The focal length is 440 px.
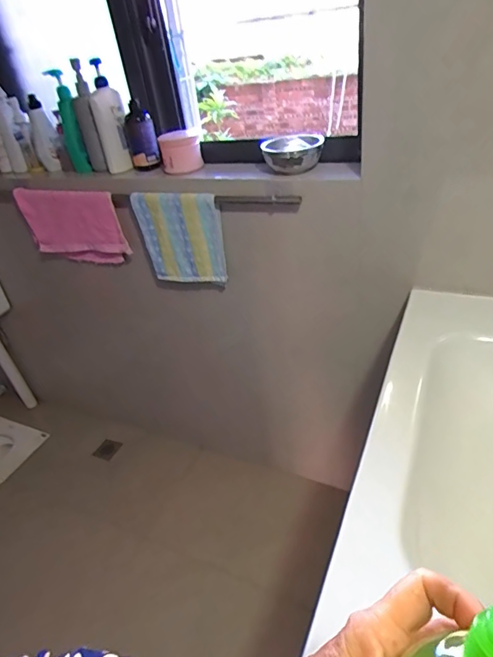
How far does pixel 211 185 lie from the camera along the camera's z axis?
1.069 m

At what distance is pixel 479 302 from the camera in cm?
87.1

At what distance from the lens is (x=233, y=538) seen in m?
1.433

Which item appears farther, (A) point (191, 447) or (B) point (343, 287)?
(A) point (191, 447)

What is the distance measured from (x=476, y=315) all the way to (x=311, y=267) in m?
0.436

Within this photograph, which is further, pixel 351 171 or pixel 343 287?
pixel 343 287

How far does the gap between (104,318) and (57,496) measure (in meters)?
0.696

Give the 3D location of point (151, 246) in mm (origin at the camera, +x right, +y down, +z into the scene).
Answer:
(-255, -220, 1167)

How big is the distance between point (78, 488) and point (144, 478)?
0.875 ft

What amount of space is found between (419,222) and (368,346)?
35.1 centimetres

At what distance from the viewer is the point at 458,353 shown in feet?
2.524

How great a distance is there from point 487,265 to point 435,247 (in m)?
0.133

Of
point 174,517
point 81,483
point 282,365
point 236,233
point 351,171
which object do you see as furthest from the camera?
point 81,483

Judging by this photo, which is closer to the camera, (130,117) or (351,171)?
(351,171)

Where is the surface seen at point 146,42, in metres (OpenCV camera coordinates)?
(-0.260, -0.742, 1.133)

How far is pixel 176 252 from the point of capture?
46.13 inches

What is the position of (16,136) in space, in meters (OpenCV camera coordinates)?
(-0.690, -0.577, 1.311)

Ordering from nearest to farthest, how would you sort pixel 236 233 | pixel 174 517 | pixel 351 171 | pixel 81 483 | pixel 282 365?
pixel 351 171 → pixel 236 233 → pixel 282 365 → pixel 174 517 → pixel 81 483

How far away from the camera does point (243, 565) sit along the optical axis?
1.374m

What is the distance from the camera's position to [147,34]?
1.102 meters

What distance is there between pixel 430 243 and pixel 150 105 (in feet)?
2.700

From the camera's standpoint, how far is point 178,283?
1.258 m

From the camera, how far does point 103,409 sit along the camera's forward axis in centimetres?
182.7
